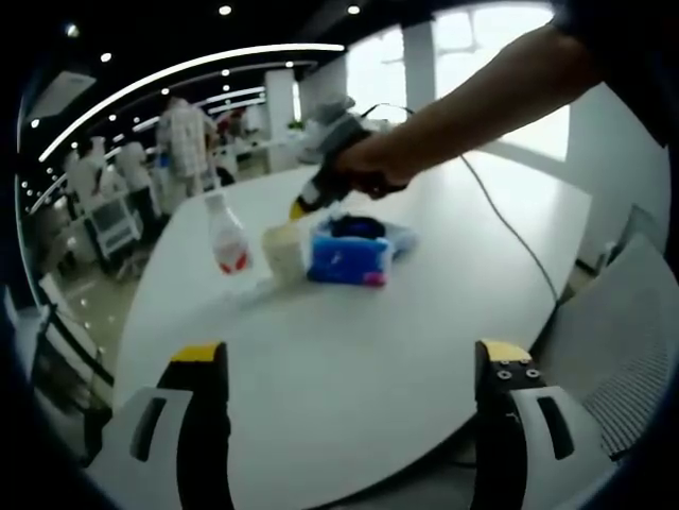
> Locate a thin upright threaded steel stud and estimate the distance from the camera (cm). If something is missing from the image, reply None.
None
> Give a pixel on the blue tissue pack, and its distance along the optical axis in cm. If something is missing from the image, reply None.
348,260, 36.7 centimeters
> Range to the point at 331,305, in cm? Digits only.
32.0
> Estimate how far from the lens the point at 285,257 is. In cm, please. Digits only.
32.4
